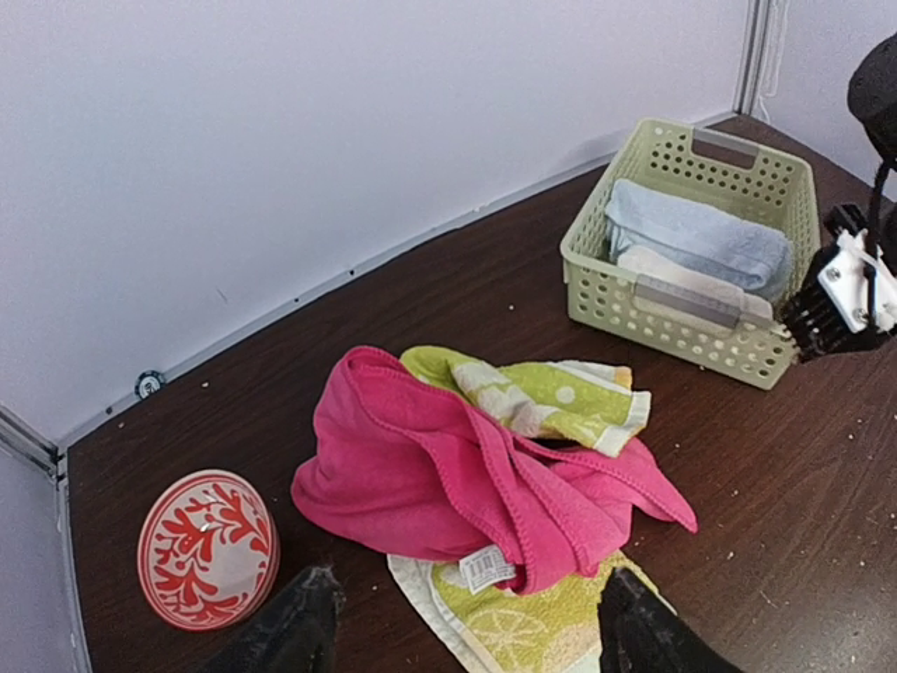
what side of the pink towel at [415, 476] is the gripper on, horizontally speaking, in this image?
Right.

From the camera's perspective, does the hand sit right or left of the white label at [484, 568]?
Left.

